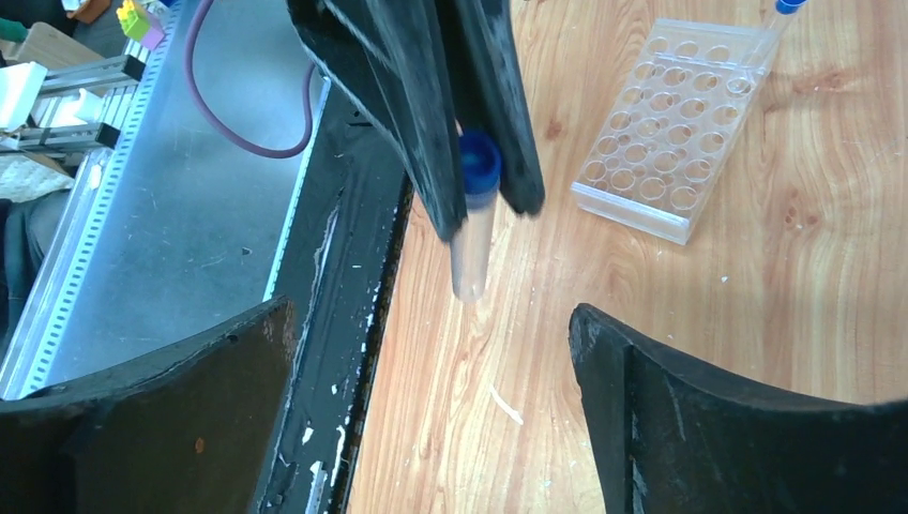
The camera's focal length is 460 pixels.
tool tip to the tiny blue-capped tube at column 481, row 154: 6.6 cm.
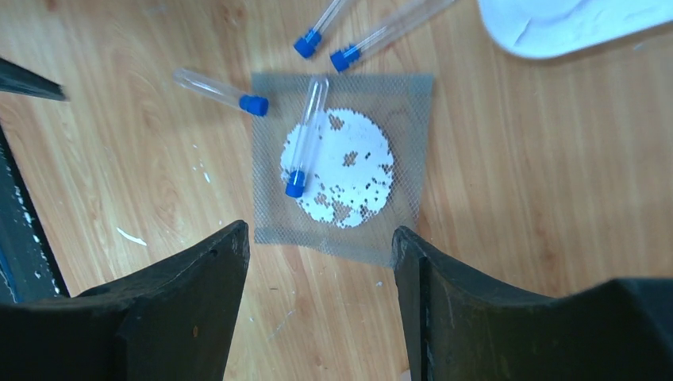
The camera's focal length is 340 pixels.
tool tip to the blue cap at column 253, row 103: 11.7 cm.
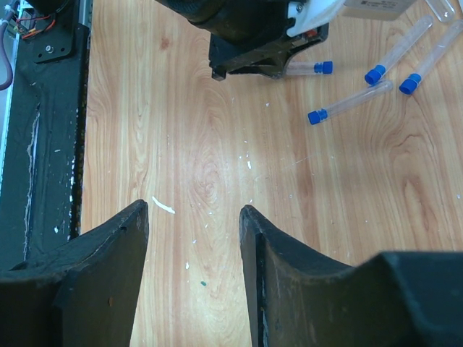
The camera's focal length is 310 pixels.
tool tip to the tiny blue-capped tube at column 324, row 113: 22.0 cm.
